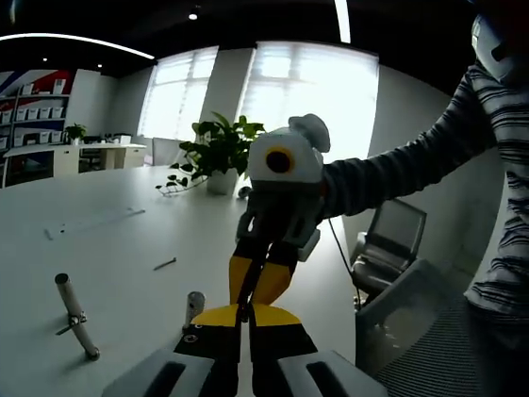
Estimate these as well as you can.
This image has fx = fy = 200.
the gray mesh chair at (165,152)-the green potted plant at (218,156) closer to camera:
green potted plant
